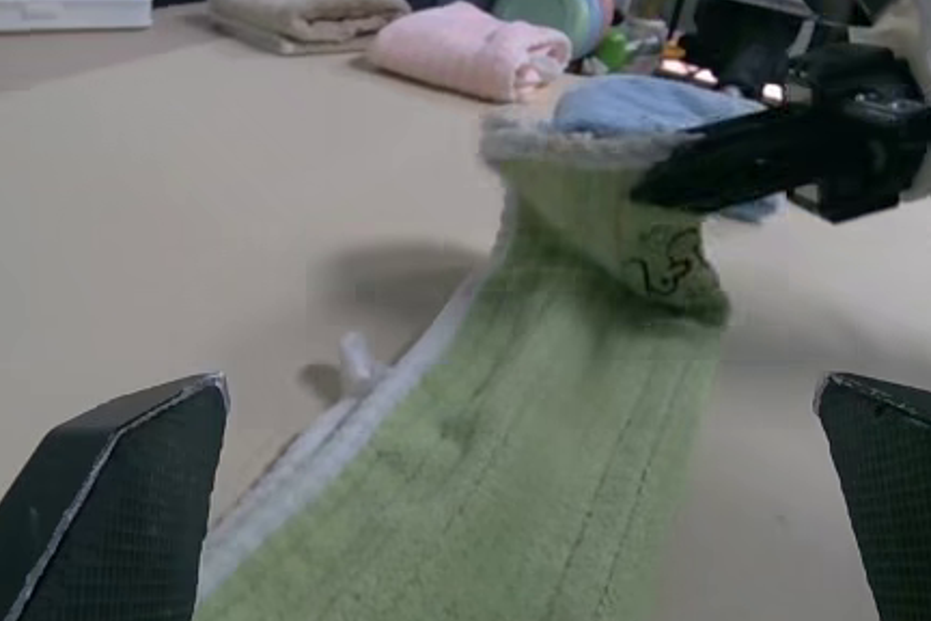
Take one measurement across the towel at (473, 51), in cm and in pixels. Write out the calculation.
Real size ~ 15.6 cm
Endpoints: (390, 25), (556, 77)
Apparent size = sqrt((556 - 390)**2 + (77 - 25)**2) = 174 px
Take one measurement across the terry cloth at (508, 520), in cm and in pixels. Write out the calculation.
Real size ~ 11.3 cm
Endpoints: (280, 459), (655, 560)
Apparent size = sqrt((655 - 280)**2 + (560 - 459)**2) = 388 px
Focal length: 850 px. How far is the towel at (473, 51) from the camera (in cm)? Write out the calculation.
Distance from the camera = focal length * real size / apparent size = 850 * 15.6 / 174 = 76.2 cm
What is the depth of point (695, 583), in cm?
24.2
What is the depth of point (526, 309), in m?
0.362
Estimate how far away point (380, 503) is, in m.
0.242
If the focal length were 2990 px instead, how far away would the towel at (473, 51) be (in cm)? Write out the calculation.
Distance from the camera = focal length * real size / apparent size = 2990 * 15.6 / 174 = 268.1 cm
